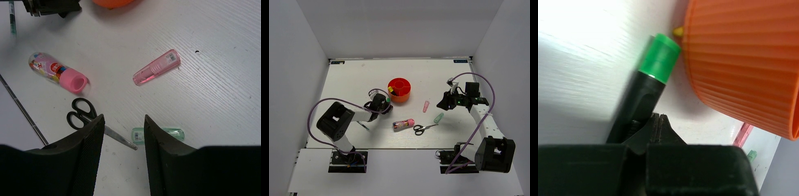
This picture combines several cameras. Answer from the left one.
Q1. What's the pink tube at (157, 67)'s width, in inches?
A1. 1.0 in

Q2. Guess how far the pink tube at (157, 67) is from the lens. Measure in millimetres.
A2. 261 mm

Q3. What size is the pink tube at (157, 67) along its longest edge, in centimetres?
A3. 8.6 cm

